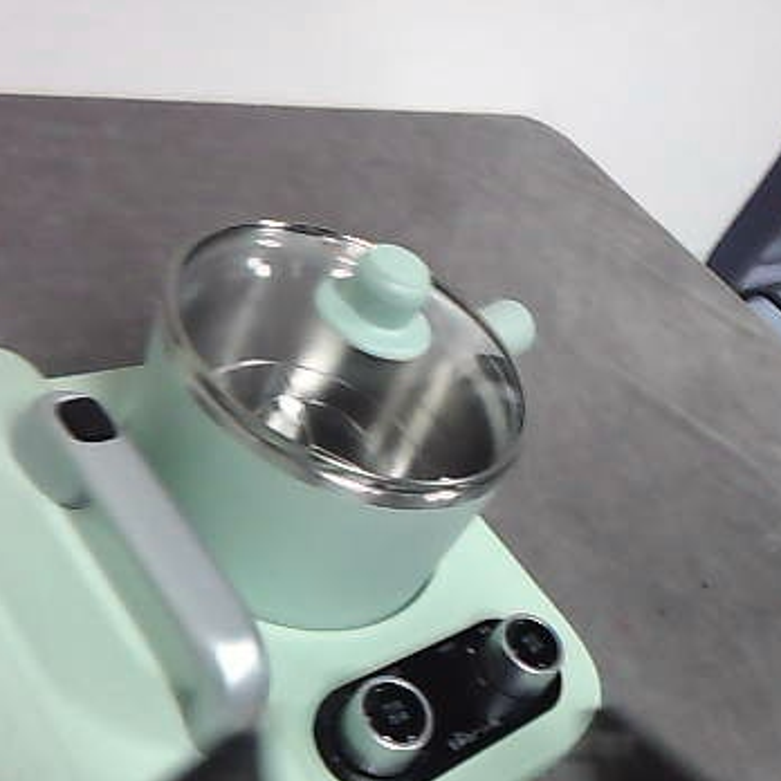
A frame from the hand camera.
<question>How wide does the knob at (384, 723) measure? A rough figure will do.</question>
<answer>4 cm</answer>
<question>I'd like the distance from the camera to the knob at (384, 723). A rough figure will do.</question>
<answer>38 cm</answer>
